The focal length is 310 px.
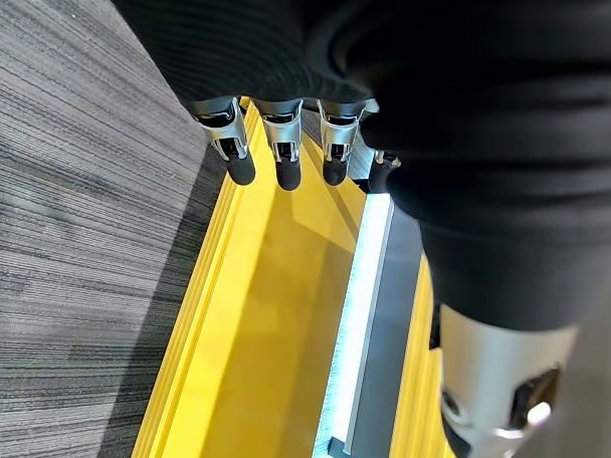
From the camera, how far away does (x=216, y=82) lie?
0.095 m

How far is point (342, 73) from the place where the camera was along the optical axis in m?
0.070

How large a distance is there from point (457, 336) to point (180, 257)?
55.6 centimetres

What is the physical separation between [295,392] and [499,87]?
0.620 meters

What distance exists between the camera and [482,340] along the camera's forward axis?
69 millimetres

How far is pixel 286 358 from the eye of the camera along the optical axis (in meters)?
0.548

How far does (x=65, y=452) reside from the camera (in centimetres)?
41.0

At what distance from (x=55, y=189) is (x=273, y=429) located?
1.616 feet

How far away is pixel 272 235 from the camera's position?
518mm

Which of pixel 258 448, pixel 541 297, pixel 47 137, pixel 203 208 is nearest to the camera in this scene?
pixel 541 297

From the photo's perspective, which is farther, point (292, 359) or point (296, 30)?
point (292, 359)

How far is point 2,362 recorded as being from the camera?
36.4 centimetres

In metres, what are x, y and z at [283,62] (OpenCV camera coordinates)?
(-0.005, -0.041, 0.082)

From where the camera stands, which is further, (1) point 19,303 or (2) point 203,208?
(2) point 203,208

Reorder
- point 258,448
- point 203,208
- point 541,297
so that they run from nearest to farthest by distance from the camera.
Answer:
point 541,297, point 258,448, point 203,208

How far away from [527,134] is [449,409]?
0.073 metres

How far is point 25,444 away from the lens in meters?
0.375

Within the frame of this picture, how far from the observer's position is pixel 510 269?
0.197ft

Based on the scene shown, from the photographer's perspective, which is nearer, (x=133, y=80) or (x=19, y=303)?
(x=19, y=303)

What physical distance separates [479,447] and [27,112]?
545 mm

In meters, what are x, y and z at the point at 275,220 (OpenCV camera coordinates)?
(-0.050, -0.014, 0.525)

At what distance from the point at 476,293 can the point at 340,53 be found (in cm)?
5.7

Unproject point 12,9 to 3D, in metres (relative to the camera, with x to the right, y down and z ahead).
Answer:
(-0.354, -0.265, 0.390)
